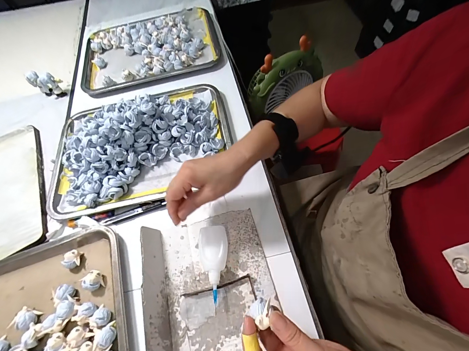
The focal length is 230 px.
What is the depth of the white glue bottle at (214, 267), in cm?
34.3
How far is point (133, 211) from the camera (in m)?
0.402
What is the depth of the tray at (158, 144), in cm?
44.1
